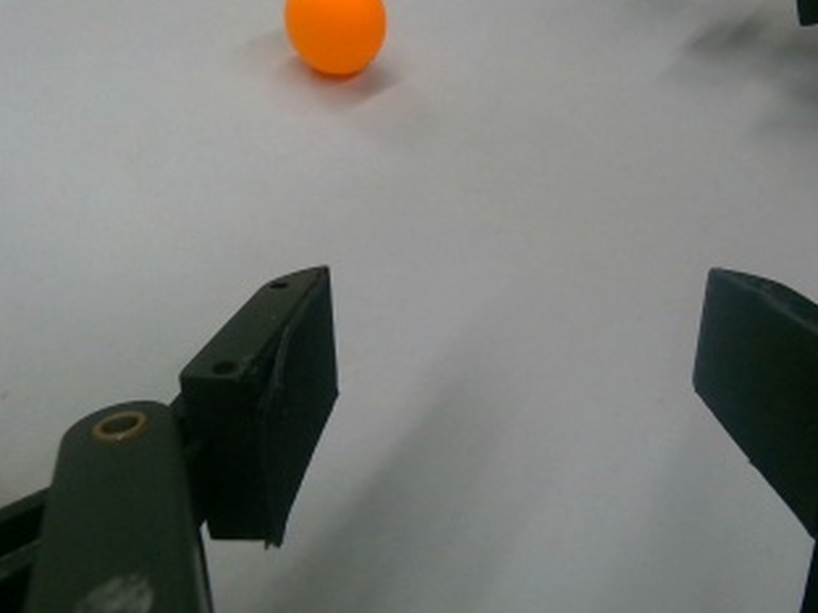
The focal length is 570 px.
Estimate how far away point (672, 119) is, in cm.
26.9
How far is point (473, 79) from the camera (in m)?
0.26
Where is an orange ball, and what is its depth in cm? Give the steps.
Location: (334, 11)
Endpoints: (287, 30), (384, 30)
Apparent size = 384 - 287 = 97 px
Physical size ≈ 3.7 cm
Depth = focal length · physical size / apparent size = 570 · 3.7 / 97 = 21.7 cm
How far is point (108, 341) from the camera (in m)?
0.15
